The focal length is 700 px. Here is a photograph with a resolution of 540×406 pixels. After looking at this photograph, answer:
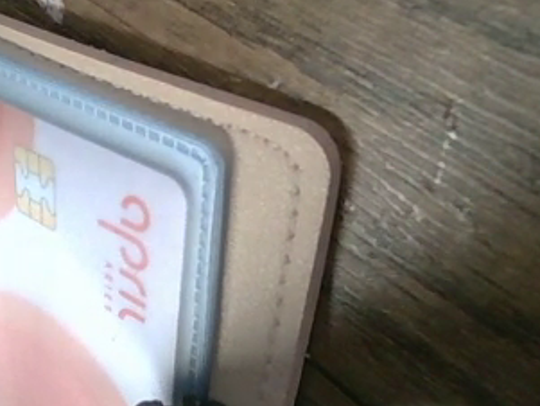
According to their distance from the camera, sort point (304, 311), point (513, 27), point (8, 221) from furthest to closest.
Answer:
point (8, 221) → point (304, 311) → point (513, 27)

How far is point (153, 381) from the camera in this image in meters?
0.094

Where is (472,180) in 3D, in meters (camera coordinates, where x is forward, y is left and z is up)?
(0.066, -0.018, 0.002)

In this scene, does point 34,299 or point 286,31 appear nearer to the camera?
point 286,31

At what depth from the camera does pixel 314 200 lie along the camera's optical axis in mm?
74

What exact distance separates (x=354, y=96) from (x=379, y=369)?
0.101 feet

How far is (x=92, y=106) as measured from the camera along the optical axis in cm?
8.4

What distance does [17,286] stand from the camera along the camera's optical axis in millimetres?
106

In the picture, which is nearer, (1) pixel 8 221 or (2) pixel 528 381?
(2) pixel 528 381

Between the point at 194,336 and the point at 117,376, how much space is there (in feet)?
0.062

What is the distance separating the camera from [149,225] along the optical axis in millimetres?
84

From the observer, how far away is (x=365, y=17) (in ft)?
0.218

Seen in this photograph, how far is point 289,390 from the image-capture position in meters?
0.085

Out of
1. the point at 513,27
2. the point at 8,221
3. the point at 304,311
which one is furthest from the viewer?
the point at 8,221

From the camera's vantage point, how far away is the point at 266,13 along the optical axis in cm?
7.2

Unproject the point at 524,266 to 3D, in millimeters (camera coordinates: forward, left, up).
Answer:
(66, -22, -6)

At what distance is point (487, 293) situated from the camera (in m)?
0.069

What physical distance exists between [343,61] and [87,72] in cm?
3.4

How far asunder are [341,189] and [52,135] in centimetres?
3.9

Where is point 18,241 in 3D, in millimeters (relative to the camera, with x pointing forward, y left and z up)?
(101, 38, -6)
